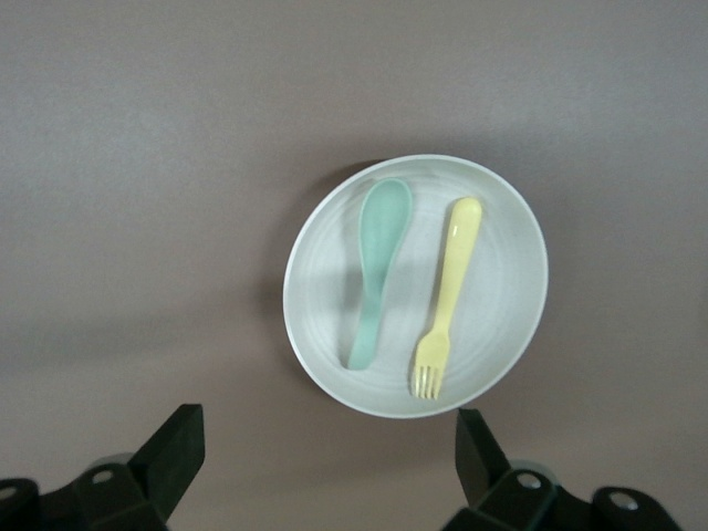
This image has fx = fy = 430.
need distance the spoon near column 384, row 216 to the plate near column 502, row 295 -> 12.3 cm
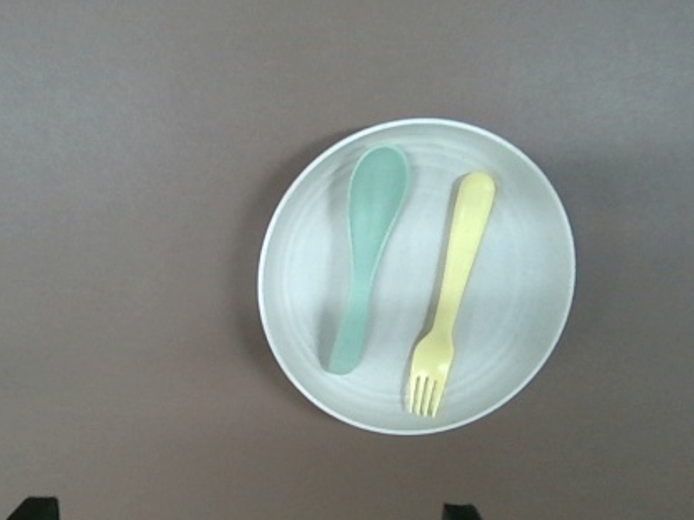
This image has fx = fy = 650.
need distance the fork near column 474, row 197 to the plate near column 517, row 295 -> 7.4 cm
